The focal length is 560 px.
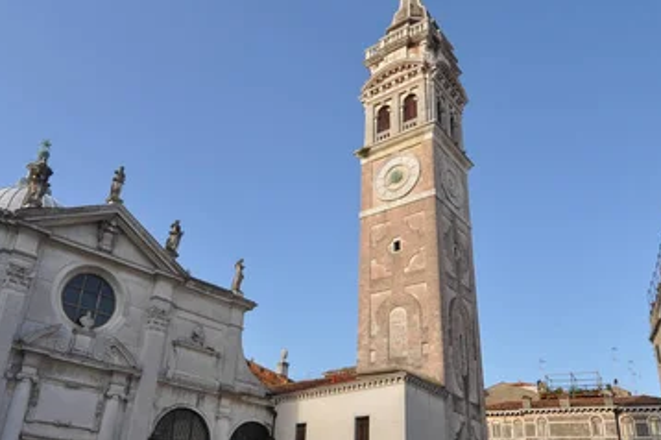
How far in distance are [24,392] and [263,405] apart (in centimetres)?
987

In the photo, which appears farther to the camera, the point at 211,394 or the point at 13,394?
the point at 211,394

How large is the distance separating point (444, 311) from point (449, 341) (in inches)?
53.3

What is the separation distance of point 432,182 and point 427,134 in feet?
10.0

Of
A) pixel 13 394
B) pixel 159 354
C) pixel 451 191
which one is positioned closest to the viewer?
pixel 13 394

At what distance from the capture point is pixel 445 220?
2849 centimetres

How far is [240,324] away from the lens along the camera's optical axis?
2431 cm

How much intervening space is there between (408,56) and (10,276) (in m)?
24.9

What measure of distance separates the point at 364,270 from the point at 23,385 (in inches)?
658

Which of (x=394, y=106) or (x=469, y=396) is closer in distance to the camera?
(x=469, y=396)

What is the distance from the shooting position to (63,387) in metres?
18.2

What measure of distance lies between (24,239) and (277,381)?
1969 centimetres

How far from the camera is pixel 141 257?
22115 mm

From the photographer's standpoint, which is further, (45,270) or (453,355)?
(453,355)

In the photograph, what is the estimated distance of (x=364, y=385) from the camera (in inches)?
839

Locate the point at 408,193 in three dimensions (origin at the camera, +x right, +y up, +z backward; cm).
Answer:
(395, 127, -2911)

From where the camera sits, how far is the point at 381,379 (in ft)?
68.6

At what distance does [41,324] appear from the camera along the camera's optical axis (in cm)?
1850

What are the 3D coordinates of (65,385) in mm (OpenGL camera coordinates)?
(-9194, -5725, -18241)

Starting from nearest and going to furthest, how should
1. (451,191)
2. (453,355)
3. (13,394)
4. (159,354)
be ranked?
(13,394) → (159,354) → (453,355) → (451,191)

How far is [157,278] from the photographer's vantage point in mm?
22102

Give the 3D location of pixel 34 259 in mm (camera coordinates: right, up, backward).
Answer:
(-10421, -1406, -18854)

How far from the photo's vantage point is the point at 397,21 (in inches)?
1456
